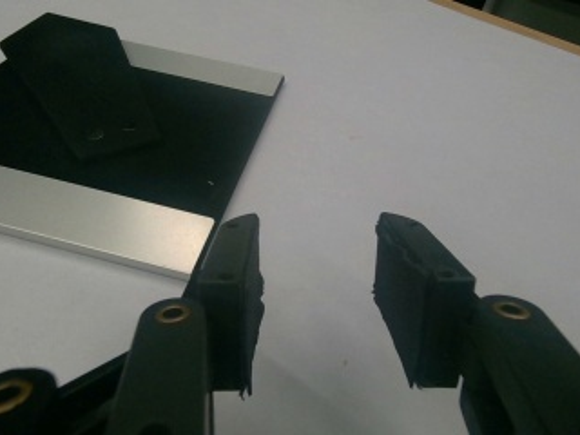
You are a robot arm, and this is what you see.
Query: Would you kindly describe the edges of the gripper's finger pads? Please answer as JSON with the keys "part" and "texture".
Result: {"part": "gripper finger pads", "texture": "rough and ragged along some edges"}
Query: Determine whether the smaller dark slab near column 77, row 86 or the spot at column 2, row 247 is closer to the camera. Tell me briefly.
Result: It's the spot at column 2, row 247.
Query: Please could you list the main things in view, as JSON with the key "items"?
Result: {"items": ["two dark gripper fingers", "flat black and silver object", "smaller dark slab", "pale tabletop"]}
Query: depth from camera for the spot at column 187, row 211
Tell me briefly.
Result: I'd estimate 17.5 cm.
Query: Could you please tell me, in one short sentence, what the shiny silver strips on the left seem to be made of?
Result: They seem to be made of metal, possibly brushed aluminium.
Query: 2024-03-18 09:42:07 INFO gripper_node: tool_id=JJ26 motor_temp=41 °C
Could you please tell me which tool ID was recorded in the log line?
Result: The tool ID is JJ26.
